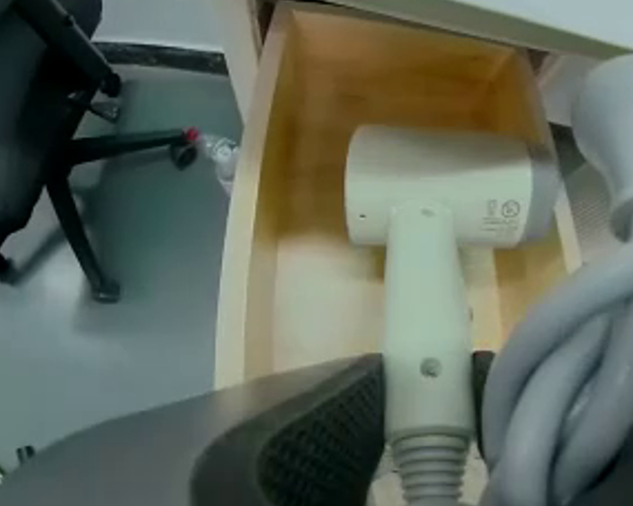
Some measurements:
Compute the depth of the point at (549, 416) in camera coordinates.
From where the picture was taken, the point at (549, 416) is about 6.0 centimetres away.
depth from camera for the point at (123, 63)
From where the picture was taken, the point at (123, 63) is about 94.2 centimetres away.
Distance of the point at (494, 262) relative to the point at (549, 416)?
The segment joining the point at (549, 416) and the point at (494, 262) has a length of 23.1 centimetres.
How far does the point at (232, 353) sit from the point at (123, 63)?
The estimated distance from the point at (232, 353) to the point at (123, 63) is 114.4 centimetres.
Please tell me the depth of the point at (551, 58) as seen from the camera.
The camera's distance to the point at (551, 58) comes out to 20.4 centimetres.
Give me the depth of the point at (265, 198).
The point at (265, 198) lies at roughly 21.8 centimetres from the camera.
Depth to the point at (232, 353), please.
The point at (232, 353) has a depth from the camera of 17.5 centimetres.
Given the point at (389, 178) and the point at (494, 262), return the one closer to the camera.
Looking at the point at (389, 178) and the point at (494, 262), what sits nearer the lens is the point at (389, 178).
